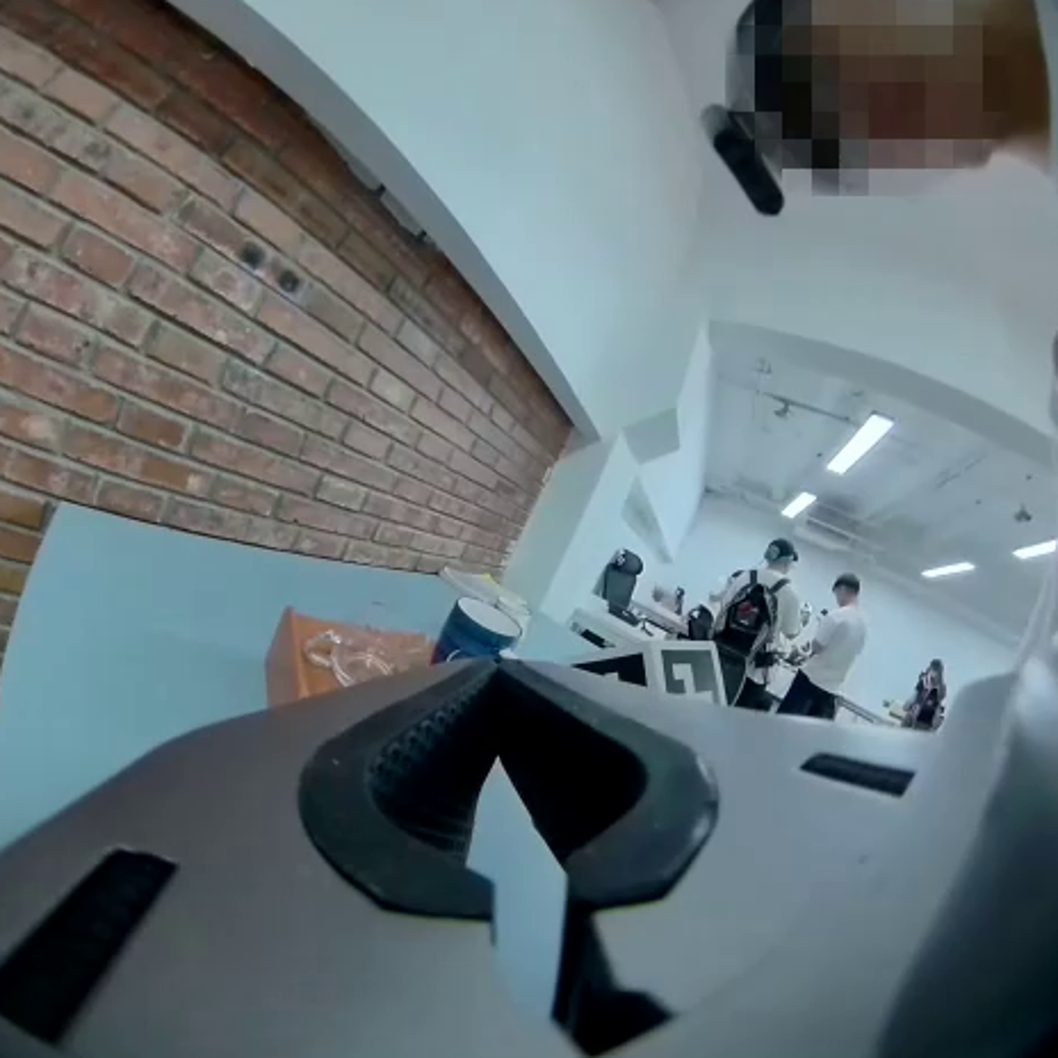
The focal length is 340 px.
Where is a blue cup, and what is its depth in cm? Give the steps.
Position in the image: (477, 630)
Opposite edges: (442, 631), (516, 622)
Span in pixels = sqrt((516 - 442)^2 + (631 - 622)^2) = 75 px
Real span ≈ 7.8 cm
Depth = focal length * real span / span in pixels = 340 * 7.8 / 75 = 35.4 cm
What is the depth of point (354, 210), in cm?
47.1
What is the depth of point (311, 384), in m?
0.55
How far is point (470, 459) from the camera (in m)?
0.94
